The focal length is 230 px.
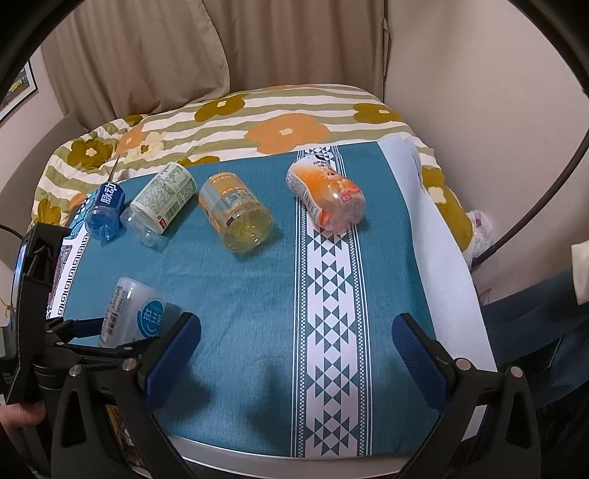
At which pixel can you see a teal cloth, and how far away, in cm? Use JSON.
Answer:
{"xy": [239, 294], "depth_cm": 22.5}

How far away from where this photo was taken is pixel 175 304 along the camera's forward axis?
222mm

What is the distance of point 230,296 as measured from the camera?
8.85 inches

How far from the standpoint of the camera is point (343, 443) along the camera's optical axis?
0.459 feet

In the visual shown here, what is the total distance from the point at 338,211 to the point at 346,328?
11.2cm

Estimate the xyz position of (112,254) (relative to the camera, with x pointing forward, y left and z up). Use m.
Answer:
(0.269, 0.285, -0.005)

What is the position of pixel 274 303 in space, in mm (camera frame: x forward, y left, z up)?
(218, 20, -51)

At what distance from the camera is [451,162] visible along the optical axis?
680 millimetres

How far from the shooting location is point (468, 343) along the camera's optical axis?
12.7cm

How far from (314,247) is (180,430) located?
0.24 metres

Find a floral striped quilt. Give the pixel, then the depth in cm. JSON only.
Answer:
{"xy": [257, 114], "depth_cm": 80.6}

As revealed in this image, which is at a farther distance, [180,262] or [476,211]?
[476,211]

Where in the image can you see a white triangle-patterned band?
(333, 294)

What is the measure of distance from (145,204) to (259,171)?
0.17m

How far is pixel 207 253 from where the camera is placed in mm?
255

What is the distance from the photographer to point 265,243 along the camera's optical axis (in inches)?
10.09

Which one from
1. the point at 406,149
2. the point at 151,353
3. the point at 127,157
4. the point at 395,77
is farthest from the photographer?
the point at 395,77

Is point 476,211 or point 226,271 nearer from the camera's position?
point 226,271

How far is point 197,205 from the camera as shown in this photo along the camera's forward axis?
0.30m

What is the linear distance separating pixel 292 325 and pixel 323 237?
103 mm
